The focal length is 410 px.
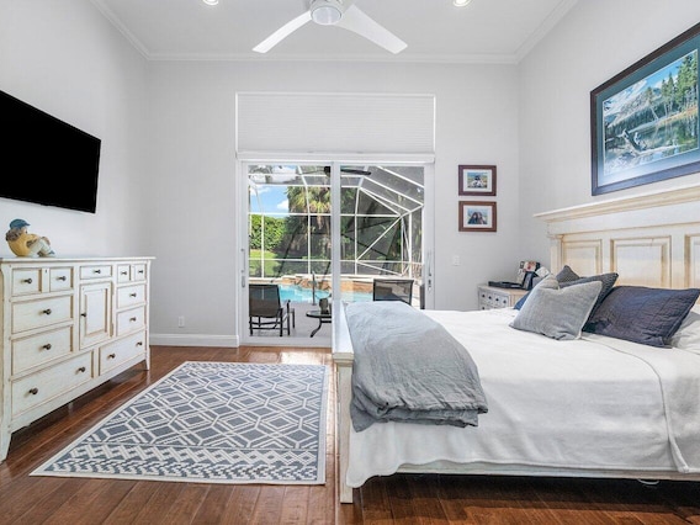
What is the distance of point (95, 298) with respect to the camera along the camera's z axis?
2989 mm

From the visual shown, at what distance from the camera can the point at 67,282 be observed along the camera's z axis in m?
2.67

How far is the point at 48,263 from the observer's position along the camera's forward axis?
2.49 m

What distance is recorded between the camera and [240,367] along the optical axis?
12.6 feet

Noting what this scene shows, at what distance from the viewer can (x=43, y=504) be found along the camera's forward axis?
71.6 inches

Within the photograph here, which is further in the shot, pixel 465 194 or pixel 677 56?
pixel 465 194

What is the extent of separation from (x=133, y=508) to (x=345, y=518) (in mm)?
898

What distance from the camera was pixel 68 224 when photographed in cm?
342

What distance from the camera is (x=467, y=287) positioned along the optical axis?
4.64 m

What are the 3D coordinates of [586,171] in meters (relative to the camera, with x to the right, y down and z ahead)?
(1.95, -0.75, 3.34)

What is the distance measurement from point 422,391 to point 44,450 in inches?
83.1

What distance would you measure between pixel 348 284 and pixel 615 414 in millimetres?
3355

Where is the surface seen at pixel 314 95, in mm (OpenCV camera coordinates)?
(-389, -1870, 4652)

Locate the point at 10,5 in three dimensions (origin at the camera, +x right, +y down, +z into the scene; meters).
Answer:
(-2.24, -1.70, 2.83)

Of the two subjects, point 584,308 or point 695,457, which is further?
point 584,308

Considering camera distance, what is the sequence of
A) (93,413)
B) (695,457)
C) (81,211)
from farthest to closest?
1. (81,211)
2. (93,413)
3. (695,457)

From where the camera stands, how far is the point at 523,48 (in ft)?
14.2

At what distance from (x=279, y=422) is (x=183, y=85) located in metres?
3.89

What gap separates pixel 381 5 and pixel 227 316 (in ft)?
11.4

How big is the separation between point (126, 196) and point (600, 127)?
4.39 metres

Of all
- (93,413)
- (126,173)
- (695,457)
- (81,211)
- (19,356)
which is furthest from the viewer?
(126,173)

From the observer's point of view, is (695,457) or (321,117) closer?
(695,457)

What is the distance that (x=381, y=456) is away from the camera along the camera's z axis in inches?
67.6
